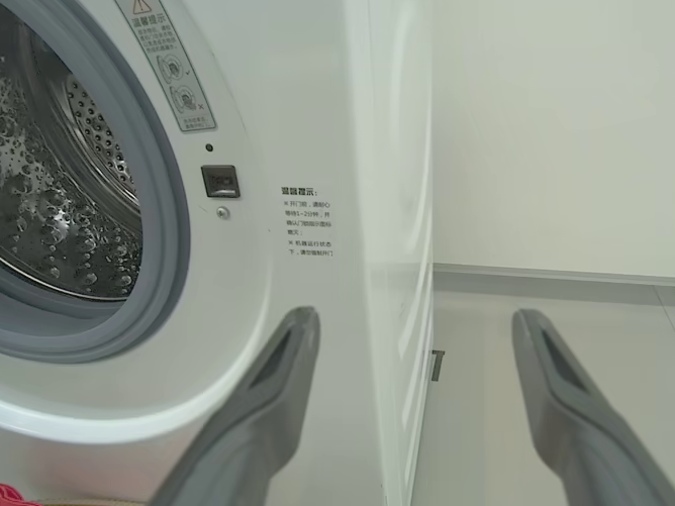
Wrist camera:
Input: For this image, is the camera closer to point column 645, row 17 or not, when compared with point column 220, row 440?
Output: No
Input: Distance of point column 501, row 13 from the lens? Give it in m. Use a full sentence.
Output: Judging by eye, point column 501, row 13 is 0.735 m from the camera.
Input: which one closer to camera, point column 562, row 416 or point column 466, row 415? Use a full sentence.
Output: The nearer to the camera, of point column 562, row 416 and point column 466, row 415, is point column 562, row 416.
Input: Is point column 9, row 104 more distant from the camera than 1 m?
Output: No
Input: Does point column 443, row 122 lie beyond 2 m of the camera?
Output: No
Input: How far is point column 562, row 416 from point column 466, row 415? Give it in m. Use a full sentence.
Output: distance from point column 562, row 416 to point column 466, row 415 is roughly 0.707 m
